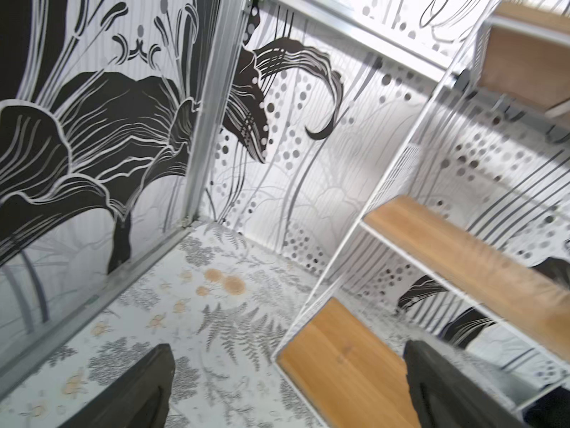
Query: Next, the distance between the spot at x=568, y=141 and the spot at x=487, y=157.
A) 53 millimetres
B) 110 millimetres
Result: B
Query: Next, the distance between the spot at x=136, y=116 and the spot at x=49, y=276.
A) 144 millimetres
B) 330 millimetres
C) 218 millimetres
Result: C
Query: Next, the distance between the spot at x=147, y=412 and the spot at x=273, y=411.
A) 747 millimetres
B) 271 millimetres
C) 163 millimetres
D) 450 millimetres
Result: B
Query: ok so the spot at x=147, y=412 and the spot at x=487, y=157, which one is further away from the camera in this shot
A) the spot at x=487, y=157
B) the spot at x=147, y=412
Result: A
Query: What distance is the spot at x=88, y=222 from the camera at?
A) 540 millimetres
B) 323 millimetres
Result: B
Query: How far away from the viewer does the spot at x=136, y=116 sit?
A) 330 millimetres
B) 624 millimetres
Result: A
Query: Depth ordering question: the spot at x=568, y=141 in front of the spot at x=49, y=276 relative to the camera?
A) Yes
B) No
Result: B
